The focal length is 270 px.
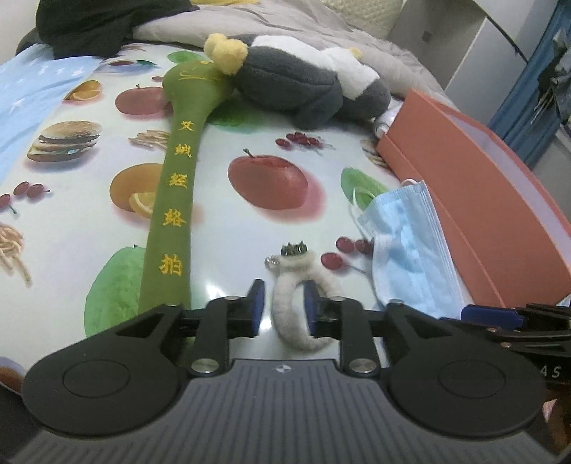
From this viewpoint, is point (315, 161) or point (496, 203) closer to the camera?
point (496, 203)

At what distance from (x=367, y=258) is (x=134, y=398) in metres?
0.227

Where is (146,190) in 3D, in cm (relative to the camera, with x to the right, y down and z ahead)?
(-12.3, -3.0, 21.3)

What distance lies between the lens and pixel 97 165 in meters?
0.213

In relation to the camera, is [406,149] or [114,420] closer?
[114,420]

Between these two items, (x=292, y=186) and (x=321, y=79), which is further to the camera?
(x=321, y=79)

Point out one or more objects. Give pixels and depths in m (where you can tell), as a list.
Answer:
- light blue cloth (32, 89)
- long green plush mallet (175, 199): 0.185 m
- grey-and-white plush toy (303, 85): 0.311 m
- fruit-print cloth (89, 228): 0.171 m
- grey blanket (285, 21): 0.690 m
- white fuzzy ring charm (290, 285)

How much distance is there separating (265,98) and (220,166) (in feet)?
0.409

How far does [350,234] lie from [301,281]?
82 millimetres

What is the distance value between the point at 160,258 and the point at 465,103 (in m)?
2.436

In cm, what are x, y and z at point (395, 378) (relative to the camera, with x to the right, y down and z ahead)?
(2.6, 3.7, 5.3)

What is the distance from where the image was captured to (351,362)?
6.2 cm

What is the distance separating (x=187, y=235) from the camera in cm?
17.7

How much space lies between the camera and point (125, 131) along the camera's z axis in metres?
0.256

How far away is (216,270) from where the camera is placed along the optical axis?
18.9 centimetres

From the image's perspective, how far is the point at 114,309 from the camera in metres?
0.143

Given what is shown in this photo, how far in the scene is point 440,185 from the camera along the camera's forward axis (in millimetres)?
299

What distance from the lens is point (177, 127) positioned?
234 mm
